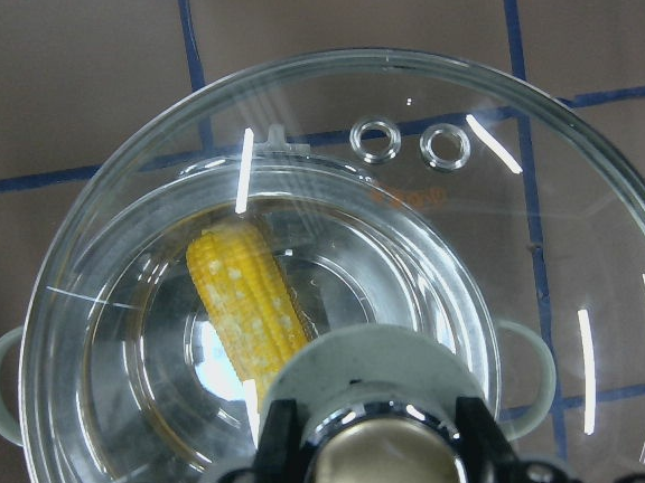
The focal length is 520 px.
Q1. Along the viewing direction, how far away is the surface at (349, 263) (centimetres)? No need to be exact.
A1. It's about 32 centimetres away.

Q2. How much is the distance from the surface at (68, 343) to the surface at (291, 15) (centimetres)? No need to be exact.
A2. Roughly 29 centimetres in a straight line.

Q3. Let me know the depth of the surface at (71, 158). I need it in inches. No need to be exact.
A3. Maybe 15 inches.

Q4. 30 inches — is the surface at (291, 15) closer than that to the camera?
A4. yes

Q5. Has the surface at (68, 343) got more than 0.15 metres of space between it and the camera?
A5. yes

